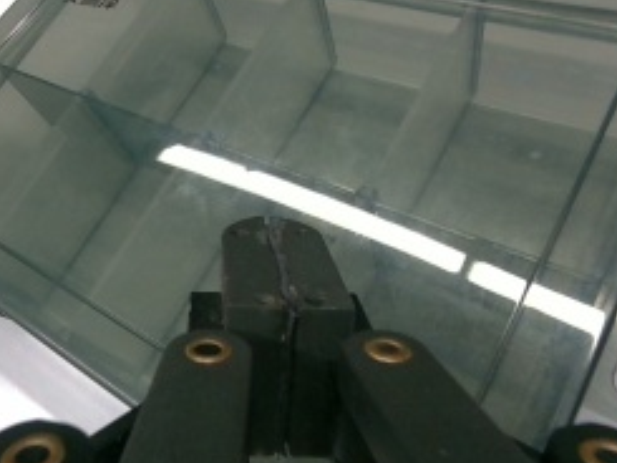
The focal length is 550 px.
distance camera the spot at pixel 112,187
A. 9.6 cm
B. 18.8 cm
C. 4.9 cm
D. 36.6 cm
B
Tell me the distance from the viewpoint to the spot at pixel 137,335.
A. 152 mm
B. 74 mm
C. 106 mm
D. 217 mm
A
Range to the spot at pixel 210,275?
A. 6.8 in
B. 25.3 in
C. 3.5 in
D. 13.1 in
A
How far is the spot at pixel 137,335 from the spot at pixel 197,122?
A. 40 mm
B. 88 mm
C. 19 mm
B
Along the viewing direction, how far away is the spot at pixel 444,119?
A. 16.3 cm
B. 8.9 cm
A
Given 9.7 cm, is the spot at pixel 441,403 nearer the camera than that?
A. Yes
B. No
A
